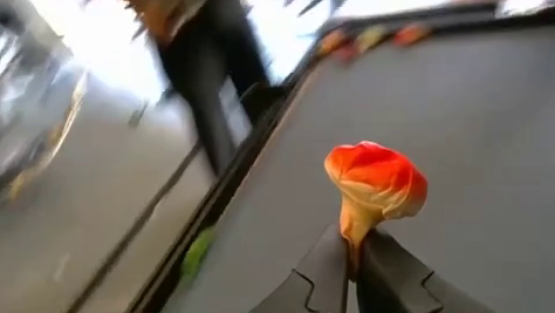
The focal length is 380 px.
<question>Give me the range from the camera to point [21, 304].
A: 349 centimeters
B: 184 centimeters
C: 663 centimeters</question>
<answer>B</answer>
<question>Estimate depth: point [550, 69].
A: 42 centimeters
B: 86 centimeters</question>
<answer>A</answer>
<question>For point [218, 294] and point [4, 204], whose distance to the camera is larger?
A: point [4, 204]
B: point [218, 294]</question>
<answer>A</answer>
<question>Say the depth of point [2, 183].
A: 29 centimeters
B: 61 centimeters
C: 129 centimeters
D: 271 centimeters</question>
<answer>D</answer>
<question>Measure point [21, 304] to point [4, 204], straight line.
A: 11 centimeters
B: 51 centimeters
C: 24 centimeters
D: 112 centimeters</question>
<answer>D</answer>
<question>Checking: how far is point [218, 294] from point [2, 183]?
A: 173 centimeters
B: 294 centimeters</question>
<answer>B</answer>
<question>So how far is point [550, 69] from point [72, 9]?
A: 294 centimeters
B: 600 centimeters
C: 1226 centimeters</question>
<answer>A</answer>
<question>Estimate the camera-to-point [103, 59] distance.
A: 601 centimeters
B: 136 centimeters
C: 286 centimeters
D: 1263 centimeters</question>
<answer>C</answer>
